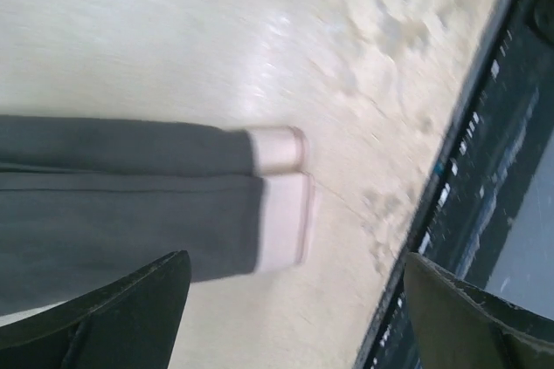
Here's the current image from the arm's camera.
3 in forward along the gripper axis — would that still leave it short of the grey cloth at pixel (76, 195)? Answer yes or no.
Answer:
No
Which direction, left or right, aligns the end effector with the grey cloth?
Answer:
Left
